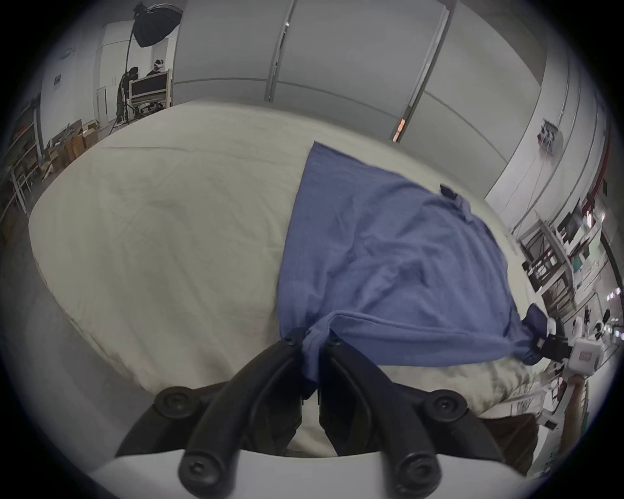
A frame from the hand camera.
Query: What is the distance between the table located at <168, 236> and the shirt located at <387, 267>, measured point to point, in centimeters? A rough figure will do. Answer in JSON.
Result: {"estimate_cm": 25}
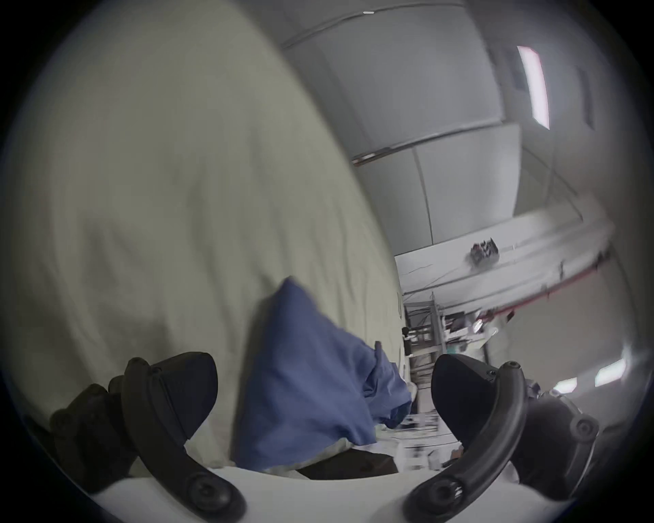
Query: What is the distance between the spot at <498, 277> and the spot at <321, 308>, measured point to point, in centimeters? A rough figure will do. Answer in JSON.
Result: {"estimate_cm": 295}
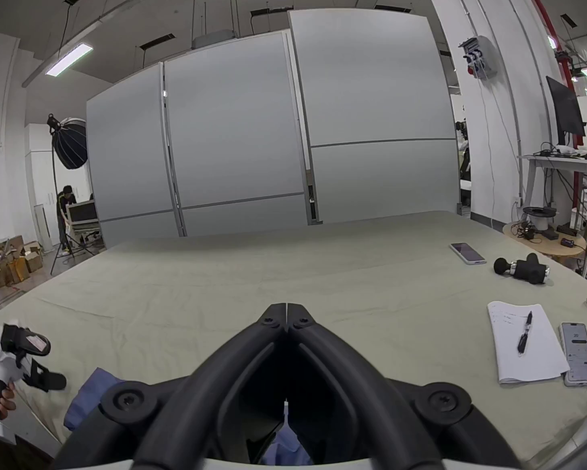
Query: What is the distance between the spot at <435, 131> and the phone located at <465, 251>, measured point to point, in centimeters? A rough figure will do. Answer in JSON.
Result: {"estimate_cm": 123}
